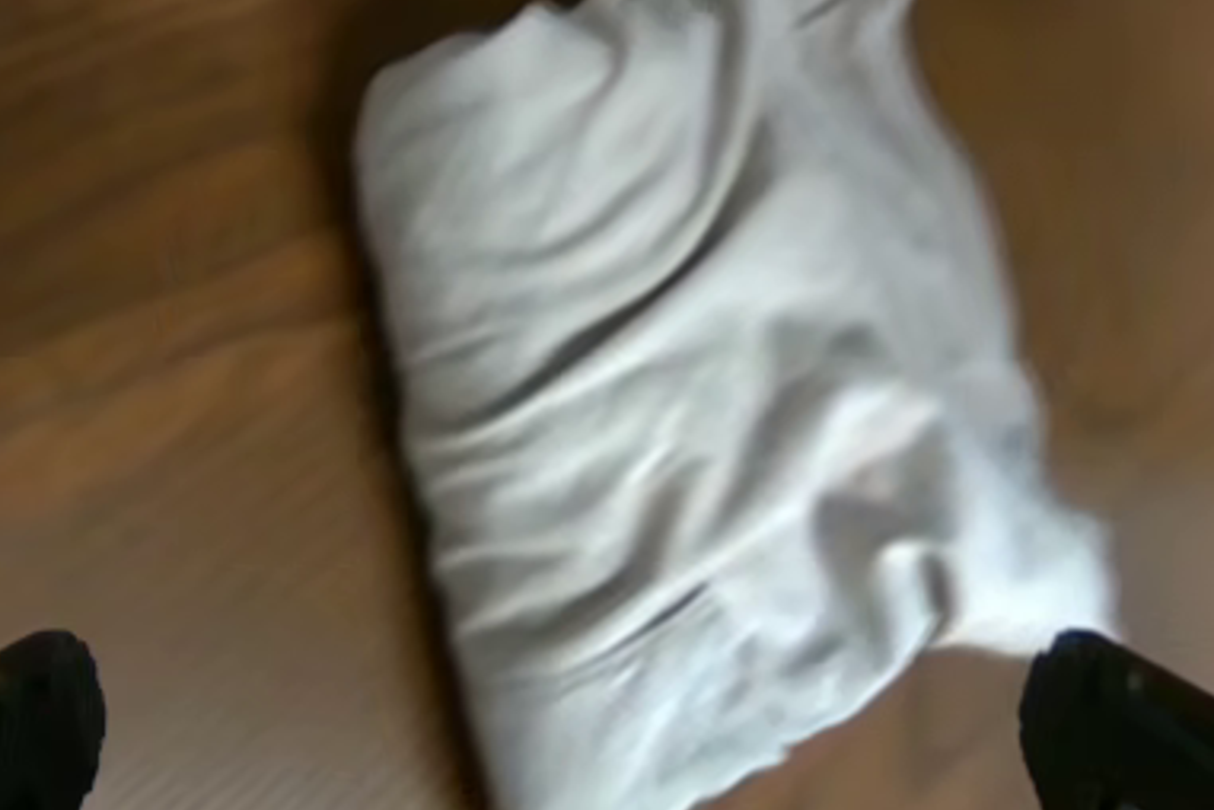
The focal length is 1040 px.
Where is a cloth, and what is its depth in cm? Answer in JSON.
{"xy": [721, 416], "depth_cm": 23.9}
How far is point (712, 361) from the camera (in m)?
0.239
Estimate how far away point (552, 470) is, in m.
0.223
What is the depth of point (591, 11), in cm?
24.4
